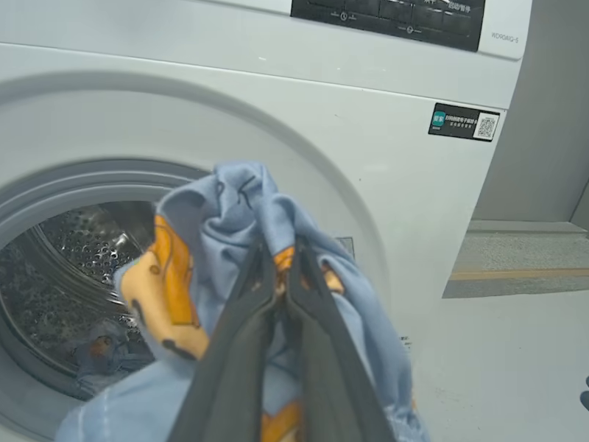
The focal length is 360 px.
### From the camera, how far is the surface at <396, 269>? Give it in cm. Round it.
35 centimeters

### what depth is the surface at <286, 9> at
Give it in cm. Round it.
23 centimeters

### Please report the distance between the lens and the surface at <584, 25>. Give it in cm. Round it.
121 centimeters

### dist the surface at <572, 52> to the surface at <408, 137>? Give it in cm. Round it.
146 centimeters

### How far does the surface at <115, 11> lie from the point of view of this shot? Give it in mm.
198 millimeters

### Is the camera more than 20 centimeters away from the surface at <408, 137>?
yes

